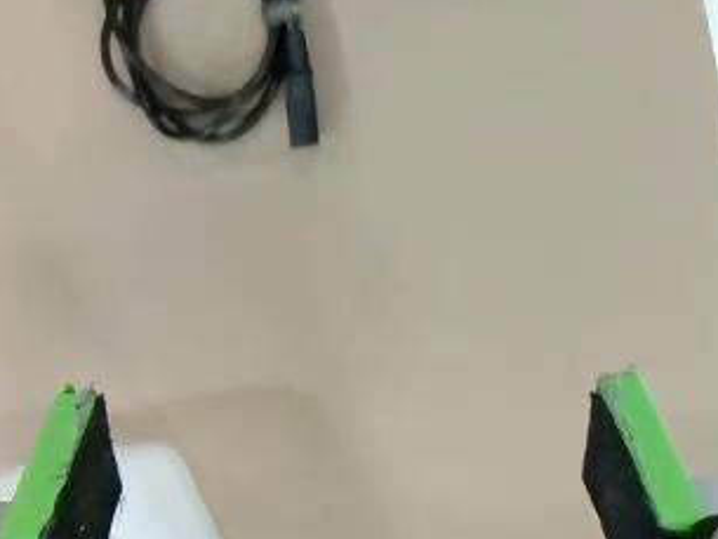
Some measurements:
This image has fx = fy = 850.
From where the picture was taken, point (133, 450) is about 54.2 cm away.
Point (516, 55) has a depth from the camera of 44.5 cm.
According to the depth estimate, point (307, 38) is 46.6 cm from the camera.
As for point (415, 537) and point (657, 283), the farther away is point (415, 537).
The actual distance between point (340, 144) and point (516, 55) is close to 11.1 cm.
